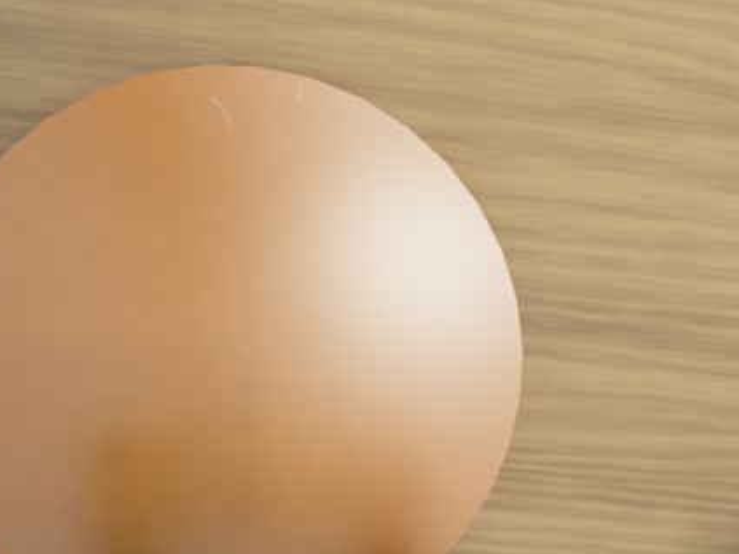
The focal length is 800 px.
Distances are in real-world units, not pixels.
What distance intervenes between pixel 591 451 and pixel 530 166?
0.050 metres

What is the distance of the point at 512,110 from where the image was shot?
0.131 meters

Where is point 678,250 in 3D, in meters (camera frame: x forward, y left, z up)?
(0.138, -0.051, 0.004)

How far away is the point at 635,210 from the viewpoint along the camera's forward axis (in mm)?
136

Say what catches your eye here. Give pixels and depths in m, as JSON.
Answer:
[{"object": "coaster", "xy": [221, 355], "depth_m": 0.125}]

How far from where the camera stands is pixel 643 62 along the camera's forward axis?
13.3 centimetres

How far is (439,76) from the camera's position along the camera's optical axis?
0.129 meters

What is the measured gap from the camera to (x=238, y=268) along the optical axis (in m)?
0.124

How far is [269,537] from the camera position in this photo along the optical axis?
12.9cm

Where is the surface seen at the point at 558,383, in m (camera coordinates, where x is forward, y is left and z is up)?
(0.137, -0.032, -0.018)

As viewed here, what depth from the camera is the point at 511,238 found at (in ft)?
0.437

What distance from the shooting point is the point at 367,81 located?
12.7 cm
